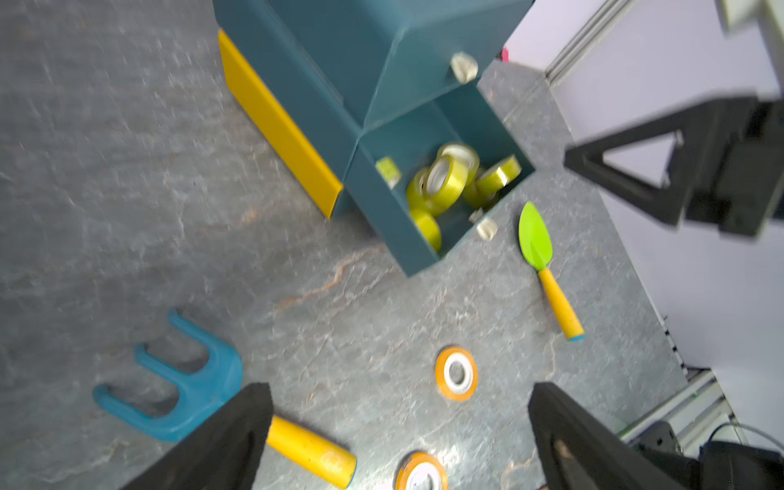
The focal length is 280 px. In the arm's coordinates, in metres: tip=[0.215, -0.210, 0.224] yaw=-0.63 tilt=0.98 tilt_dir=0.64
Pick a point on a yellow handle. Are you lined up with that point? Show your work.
Yellow handle: pixel (308, 450)
Where the gripper would land if lowered vertically: (310, 387)
Error right in the picture ≈ 0.001 m
Error up in the picture ≈ -0.045 m
Picture right, in the arm's axes = (cos(yaw), sin(yaw)) = (cos(-0.63), sin(-0.63)) = (0.808, -0.589)
Picture up, in the arm's axes = (-sin(yaw), cos(yaw)) = (0.589, 0.808)
Move = error right · picture right + error up · picture up = 0.001 · (0.808, -0.589) + (-0.045) · (0.589, 0.808) = (-0.026, -0.037) m
Target = tip + move = (0.215, -0.210) + (-0.026, -0.037) = (0.189, -0.247) m
Length of the move = √((-0.026)² + (-0.037)²) = 0.045 m
Lined up (within 0.02 m)? 0.045 ≥ 0.02, so no
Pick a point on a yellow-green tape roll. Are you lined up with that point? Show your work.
Yellow-green tape roll: pixel (504, 170)
Where the gripper would land if lowered vertically: (310, 387)
Error right in the picture ≈ 0.154 m
Error up in the picture ≈ 0.188 m
Picture right, in the arm's axes = (cos(yaw), sin(yaw)) = (cos(-0.63), sin(-0.63)) = (0.808, -0.589)
Picture up, in the arm's axes = (-sin(yaw), cos(yaw)) = (0.589, 0.808)
Move = error right · picture right + error up · picture up = 0.154 · (0.808, -0.589) + 0.188 · (0.589, 0.808) = (0.235, 0.061) m
Target = tip + move = (0.215, -0.210) + (0.235, 0.061) = (0.450, -0.149) m
Length of the move = √(0.235² + 0.061²) = 0.243 m
Lined up (within 0.02 m)? 0.243 ≥ 0.02, so no
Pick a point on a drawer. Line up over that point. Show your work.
Drawer: pixel (455, 118)
Where the gripper would land if lowered vertically: (310, 387)
Error right in the picture ≈ 0.124 m
Error up in the picture ≈ 0.278 m
Picture right, in the arm's axes = (cos(yaw), sin(yaw)) = (cos(-0.63), sin(-0.63)) = (0.808, -0.589)
Picture up, in the arm's axes = (-sin(yaw), cos(yaw)) = (0.589, 0.808)
Move = error right · picture right + error up · picture up = 0.124 · (0.808, -0.589) + 0.278 · (0.589, 0.808) = (0.264, 0.152) m
Target = tip + move = (0.215, -0.210) + (0.264, 0.152) = (0.479, -0.058) m
Length of the move = √(0.264² + 0.152²) = 0.305 m
Lined up before the move (within 0.02 m)? 0.305 ≥ 0.02, so no
